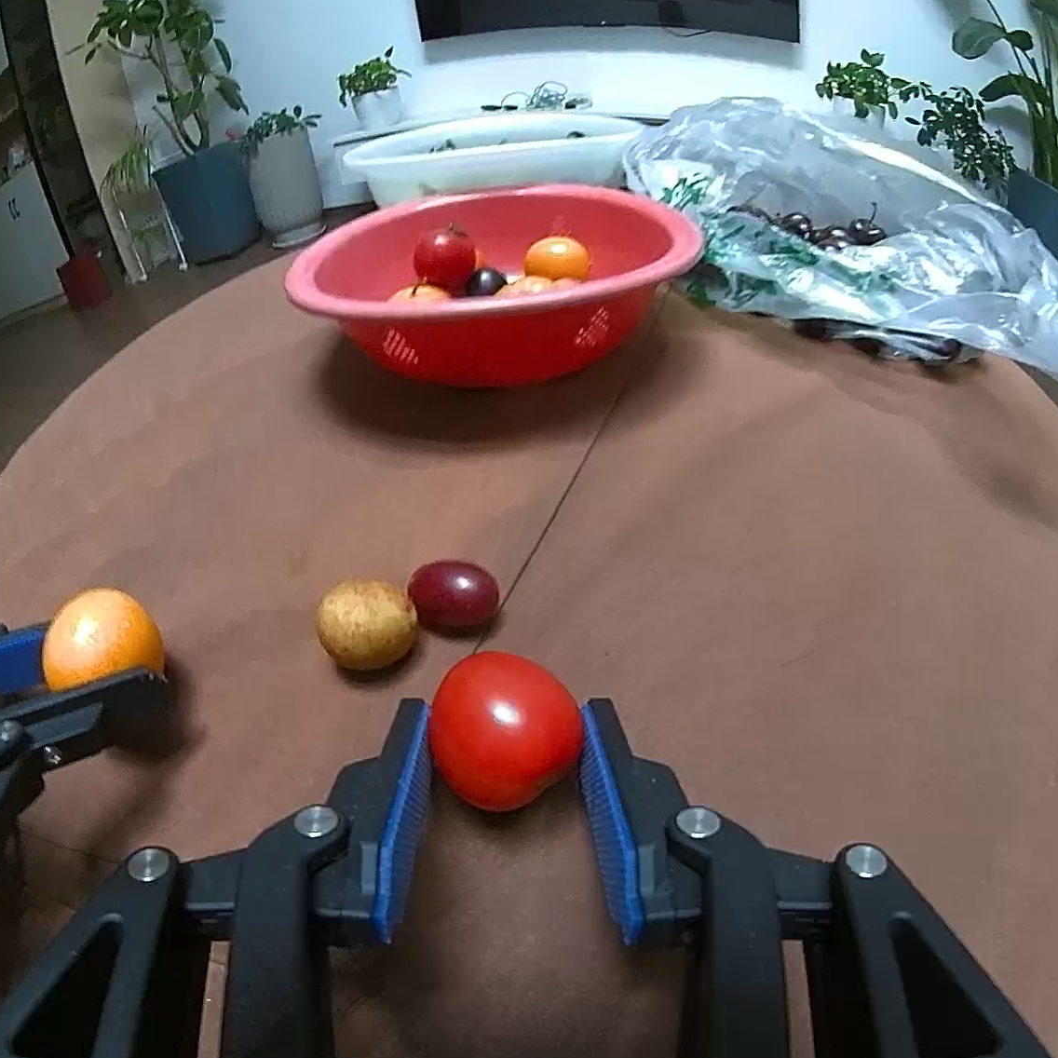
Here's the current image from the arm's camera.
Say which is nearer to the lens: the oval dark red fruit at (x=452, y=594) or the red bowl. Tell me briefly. The closer one is the oval dark red fruit.
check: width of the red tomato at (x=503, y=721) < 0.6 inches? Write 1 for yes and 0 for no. 0
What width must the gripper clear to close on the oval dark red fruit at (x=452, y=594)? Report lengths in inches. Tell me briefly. 1.0 inches wide.
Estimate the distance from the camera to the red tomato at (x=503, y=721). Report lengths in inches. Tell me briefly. Estimated at 4.1 inches.
